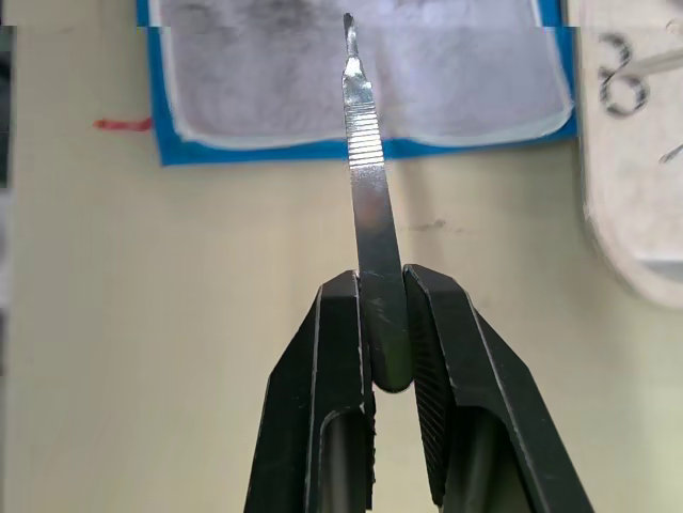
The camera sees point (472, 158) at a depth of 19 cm.
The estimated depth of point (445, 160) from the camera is 19 cm.
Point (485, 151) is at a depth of 19 cm.
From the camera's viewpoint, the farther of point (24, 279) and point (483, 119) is point (483, 119).
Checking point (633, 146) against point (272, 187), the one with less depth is point (272, 187).
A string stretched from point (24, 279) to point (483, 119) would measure 19 cm.
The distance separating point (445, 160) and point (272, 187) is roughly 8 cm.
